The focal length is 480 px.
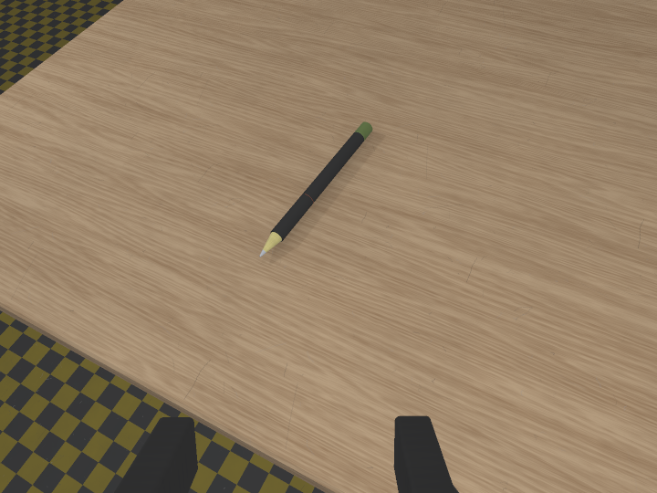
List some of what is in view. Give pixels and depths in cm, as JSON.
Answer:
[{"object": "pen", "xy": [317, 187], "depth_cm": 34.9}]

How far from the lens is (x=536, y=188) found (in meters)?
0.35

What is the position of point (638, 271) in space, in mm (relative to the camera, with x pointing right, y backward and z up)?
(196, -306, -16)

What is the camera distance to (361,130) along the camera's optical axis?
37.9cm

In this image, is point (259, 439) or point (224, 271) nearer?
point (259, 439)

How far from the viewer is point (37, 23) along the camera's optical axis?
1.66 m

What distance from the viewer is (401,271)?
31.6 centimetres

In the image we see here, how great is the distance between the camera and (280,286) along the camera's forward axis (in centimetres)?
31.5

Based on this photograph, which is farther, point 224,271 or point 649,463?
point 224,271

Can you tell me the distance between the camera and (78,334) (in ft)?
1.00

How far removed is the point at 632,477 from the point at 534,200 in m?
0.18

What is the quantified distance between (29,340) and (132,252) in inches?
32.02

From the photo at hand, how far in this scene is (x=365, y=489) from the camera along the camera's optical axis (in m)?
0.24

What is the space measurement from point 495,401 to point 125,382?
82.3 cm

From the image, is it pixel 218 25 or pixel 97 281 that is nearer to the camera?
pixel 97 281

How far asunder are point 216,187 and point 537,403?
0.26 meters

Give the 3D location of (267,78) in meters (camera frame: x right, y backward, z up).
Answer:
(-0.055, -0.440, 0.153)

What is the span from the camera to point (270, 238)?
327 millimetres
